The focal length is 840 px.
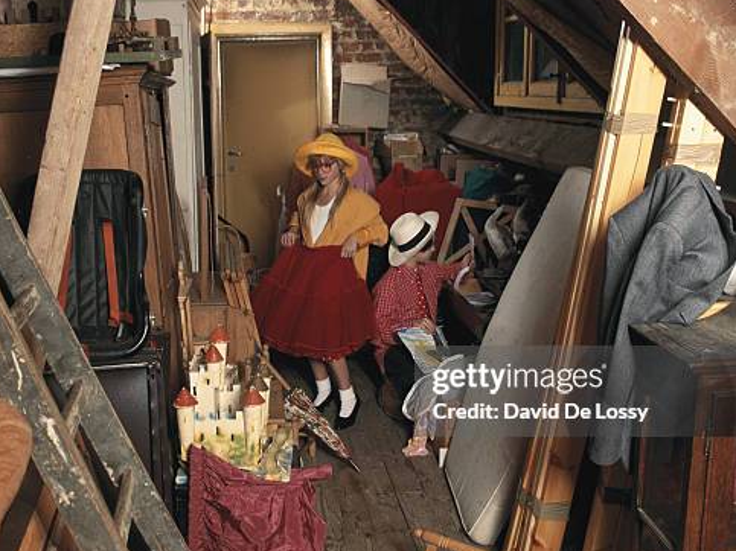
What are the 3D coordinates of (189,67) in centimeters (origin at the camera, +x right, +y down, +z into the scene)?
(-86, -101, 405)

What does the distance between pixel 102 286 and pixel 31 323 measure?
107cm

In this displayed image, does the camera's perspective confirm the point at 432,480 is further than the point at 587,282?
Yes

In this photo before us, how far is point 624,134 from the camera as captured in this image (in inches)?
92.8

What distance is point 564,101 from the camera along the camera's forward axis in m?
4.09

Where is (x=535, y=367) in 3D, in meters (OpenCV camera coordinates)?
(0.60, 0.33, 3.02)

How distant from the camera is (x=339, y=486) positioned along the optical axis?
351cm

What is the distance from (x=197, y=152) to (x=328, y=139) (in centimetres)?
80

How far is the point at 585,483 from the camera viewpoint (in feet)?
8.78

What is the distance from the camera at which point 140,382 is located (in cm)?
254

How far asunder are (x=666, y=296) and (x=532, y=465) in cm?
81

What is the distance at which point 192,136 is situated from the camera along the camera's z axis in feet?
13.4

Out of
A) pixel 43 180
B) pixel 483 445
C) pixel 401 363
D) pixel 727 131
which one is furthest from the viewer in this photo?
pixel 401 363

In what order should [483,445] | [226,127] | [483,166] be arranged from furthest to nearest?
[226,127]
[483,166]
[483,445]

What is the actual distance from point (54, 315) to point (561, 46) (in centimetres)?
267

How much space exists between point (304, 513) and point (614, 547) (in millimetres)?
908

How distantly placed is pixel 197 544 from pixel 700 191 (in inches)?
69.4

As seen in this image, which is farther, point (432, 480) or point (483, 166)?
point (483, 166)

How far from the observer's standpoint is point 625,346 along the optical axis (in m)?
2.12

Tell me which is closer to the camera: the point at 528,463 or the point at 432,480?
the point at 528,463

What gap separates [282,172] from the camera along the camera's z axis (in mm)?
6481

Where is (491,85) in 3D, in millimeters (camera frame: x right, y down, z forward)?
(795, -1225, 5488)

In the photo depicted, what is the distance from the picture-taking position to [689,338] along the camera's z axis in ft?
6.42
